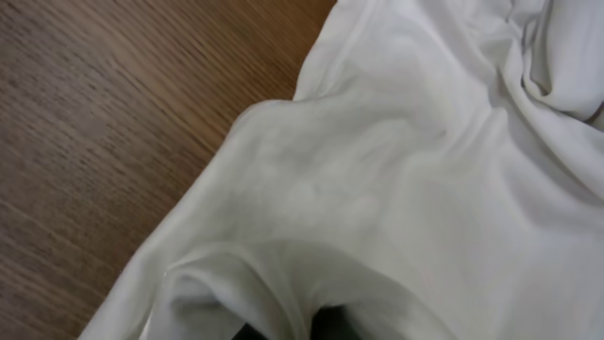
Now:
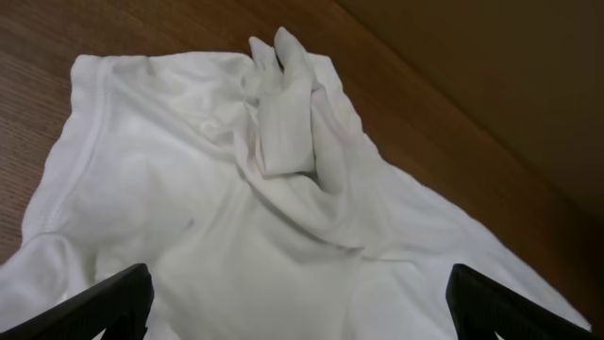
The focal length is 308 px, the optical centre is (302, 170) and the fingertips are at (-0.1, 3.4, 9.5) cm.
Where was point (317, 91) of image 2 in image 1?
out of view
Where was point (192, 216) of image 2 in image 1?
[445, 126]
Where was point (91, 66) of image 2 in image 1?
out of view
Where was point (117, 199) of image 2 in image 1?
[386, 76]
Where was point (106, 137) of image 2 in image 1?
[382, 9]
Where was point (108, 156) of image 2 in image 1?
[380, 30]
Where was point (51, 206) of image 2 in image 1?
[332, 61]
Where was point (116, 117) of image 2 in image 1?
out of view
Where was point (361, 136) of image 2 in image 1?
out of view
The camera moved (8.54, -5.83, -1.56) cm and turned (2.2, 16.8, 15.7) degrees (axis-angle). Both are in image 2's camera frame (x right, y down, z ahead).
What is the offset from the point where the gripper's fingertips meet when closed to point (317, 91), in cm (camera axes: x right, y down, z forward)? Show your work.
In image 1: out of view, so can't triangulate
Depth by eye ≈ 23.1 cm
Right of the camera = (x - centre x) · depth / focal length = (317 - 302) · 23.1 / 308 = 1.1 cm
Down from the camera = (y - centre y) · depth / focal length = (91 - 170) · 23.1 / 308 = -5.9 cm
From the fingertips = (right, down, depth) - fingertips = (1.1, -5.9, 23.1) - (-0.1, 3.4, 9.5) = (1.2, -9.3, 13.6) cm
Between the fingers? no
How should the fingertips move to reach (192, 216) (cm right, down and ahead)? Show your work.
In image 1: (445, 126)
Lens distortion: small
Without the rotation = (445, 126) rotated by (-2.2, -16.8, -15.7) degrees = (333, 119)
Disparity in x = 333 - 192 = 141 px
Pixels from centre = 333 - 302 = 31 px
Depth = (focal length · move right - pixels from centre · move ahead) / disparity = (308 · 8.54 - 31 · (-1.56)) / 141 = (2630.32 - (-48.36)) / 141 = 2678.68 / 141 = 19.0 cm
Right of the camera = (x - centre x) · depth / focal length = (192 - 302) · 19.0 / 308 = -6.8 cm
Down from the camera = (y - centre y) · depth / focal length = (216 - 170) · 19.0 / 308 = 2.8 cm
From the fingertips = (right, down, depth) - fingertips = (-6.8, 2.8, 19.0) - (-0.1, 3.4, 9.5) = (-6.7, -0.6, 9.5) cm
Between the fingers? no
